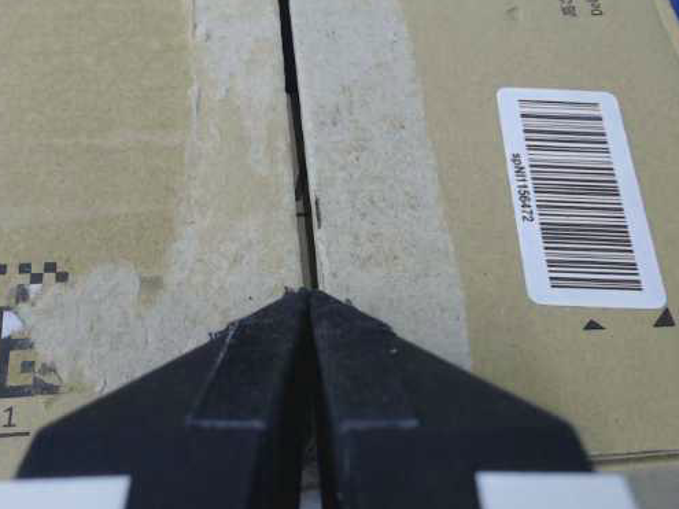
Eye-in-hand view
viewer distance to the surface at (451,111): 19.4 centimetres.
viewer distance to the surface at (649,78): 20.3 centimetres.
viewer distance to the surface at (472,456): 8.9 centimetres.
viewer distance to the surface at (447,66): 20.1 centimetres.
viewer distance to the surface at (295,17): 20.8 centimetres.
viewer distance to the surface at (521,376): 16.1 centimetres.
